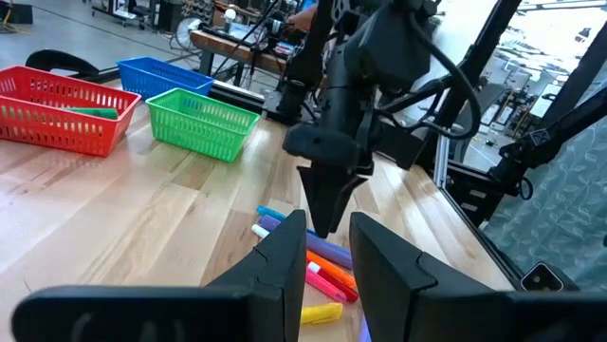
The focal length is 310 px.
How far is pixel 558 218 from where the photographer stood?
2.122m

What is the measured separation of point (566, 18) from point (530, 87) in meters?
0.773

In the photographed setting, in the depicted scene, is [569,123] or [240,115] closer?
[240,115]

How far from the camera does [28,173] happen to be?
0.329 meters

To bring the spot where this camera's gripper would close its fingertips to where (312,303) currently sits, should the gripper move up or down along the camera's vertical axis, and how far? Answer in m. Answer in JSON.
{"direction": "down", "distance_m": 0.108}

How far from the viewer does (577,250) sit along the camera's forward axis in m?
1.974

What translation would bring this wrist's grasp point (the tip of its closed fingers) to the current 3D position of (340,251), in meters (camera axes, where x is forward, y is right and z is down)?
(0.238, 0.028, 0.068)

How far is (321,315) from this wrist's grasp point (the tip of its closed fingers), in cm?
20.8

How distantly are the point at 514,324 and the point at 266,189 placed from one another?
16.80 inches

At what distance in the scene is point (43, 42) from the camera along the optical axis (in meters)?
2.491

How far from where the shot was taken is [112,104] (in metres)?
0.452

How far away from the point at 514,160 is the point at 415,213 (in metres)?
0.440

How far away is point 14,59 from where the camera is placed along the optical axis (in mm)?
2053

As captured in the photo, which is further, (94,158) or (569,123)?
(569,123)

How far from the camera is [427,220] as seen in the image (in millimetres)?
534

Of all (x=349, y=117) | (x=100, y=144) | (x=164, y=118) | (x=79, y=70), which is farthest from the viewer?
(x=79, y=70)

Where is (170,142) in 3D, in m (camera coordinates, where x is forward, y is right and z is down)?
(0.480, -0.212, -0.049)

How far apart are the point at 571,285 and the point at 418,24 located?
36.5 cm

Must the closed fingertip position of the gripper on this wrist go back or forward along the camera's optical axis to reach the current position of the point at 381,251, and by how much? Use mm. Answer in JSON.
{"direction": "back", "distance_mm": 33}

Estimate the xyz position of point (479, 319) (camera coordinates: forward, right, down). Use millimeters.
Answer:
(42, 24, 20)

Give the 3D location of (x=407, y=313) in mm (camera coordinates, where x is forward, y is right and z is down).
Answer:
(63, 21, 29)

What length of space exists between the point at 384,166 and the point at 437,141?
0.530 ft

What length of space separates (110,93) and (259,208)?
285 millimetres

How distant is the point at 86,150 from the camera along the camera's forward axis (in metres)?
0.382

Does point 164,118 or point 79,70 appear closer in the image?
point 164,118

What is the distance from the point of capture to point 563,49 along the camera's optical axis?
9.692 ft

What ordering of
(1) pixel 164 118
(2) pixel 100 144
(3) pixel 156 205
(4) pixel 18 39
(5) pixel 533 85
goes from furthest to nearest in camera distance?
(5) pixel 533 85, (4) pixel 18 39, (1) pixel 164 118, (2) pixel 100 144, (3) pixel 156 205
